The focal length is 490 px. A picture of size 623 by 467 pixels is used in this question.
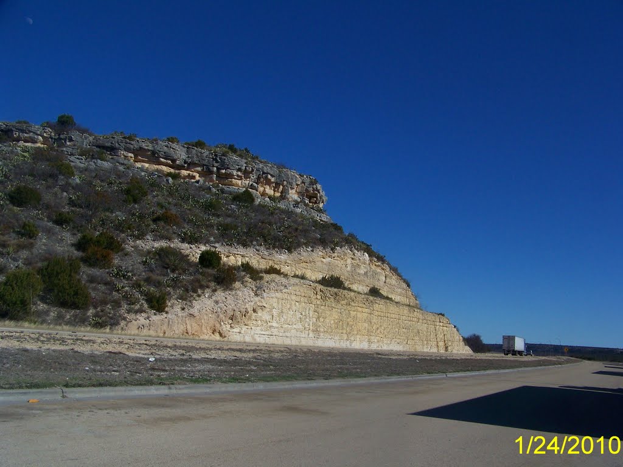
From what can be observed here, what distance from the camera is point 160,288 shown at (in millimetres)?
27359

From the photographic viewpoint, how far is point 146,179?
40.1 m

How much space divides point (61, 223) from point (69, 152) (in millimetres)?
13397

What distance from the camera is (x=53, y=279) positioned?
23.2 meters

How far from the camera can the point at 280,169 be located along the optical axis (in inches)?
2044

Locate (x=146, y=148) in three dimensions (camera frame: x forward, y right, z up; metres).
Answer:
(44.31, -14.96, 7.69)

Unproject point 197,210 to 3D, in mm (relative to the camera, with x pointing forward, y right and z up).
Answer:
(38219, -8911, 1830)

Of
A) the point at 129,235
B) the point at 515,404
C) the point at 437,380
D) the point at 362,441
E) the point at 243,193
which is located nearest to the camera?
the point at 362,441

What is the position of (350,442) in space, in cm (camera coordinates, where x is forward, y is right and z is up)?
(761, 60, -325)

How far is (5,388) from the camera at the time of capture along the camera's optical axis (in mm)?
9328

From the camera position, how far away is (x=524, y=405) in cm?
1378

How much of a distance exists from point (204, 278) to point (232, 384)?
1766 centimetres

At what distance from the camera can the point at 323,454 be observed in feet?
22.1

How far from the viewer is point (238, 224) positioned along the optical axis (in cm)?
3800

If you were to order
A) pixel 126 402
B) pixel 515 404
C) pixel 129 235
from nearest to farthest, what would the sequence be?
pixel 126 402 → pixel 515 404 → pixel 129 235

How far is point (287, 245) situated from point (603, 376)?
79.2 feet

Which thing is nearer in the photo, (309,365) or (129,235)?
(309,365)

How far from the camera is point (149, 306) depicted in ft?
84.4

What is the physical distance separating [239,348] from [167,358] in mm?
6658

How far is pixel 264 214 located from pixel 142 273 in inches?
624

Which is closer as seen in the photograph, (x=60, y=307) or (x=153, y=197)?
(x=60, y=307)

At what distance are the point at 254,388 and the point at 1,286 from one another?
45.5 feet

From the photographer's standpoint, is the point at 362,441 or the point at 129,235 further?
the point at 129,235
